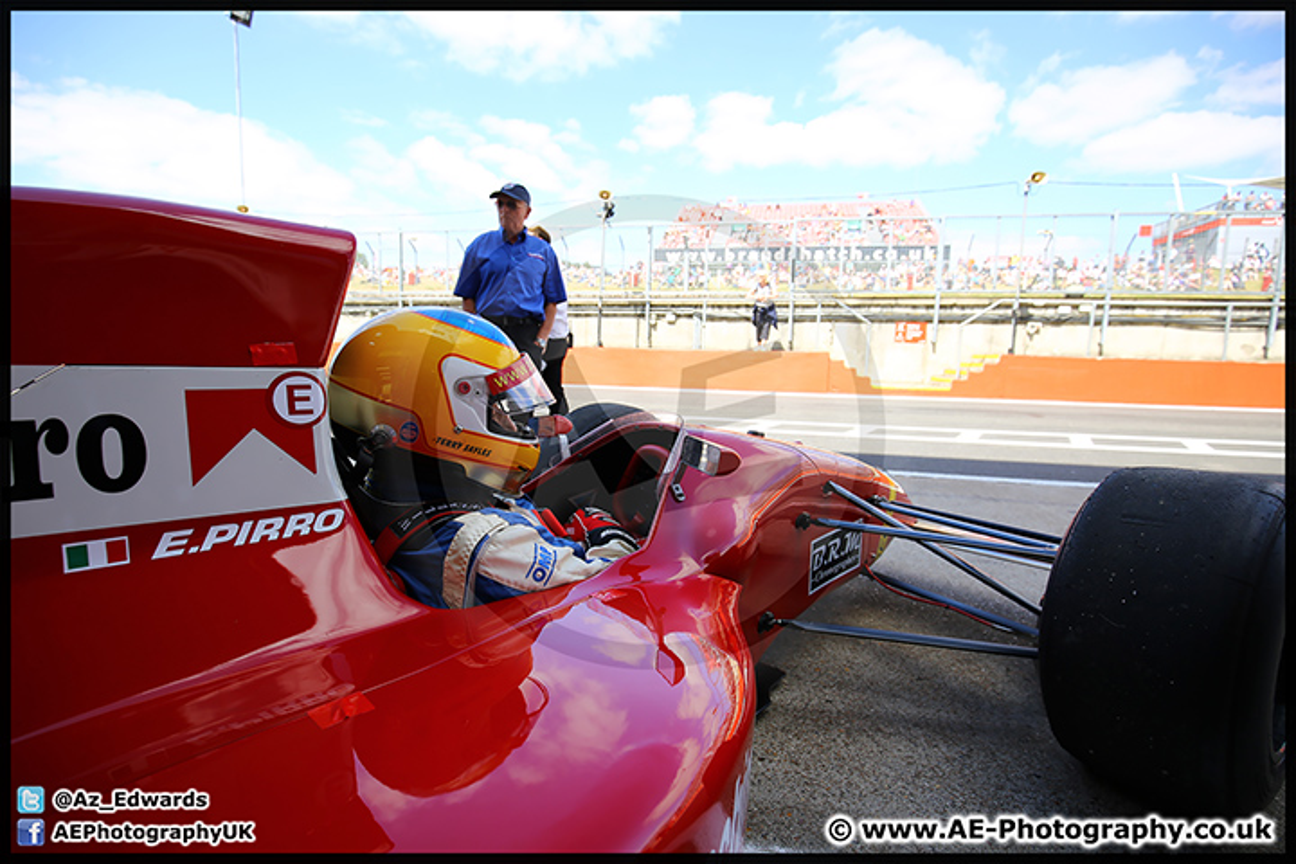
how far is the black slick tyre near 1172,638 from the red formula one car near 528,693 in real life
~1.17 m

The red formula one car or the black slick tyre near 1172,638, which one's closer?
the red formula one car

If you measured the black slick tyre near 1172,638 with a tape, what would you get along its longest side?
~0.64 m

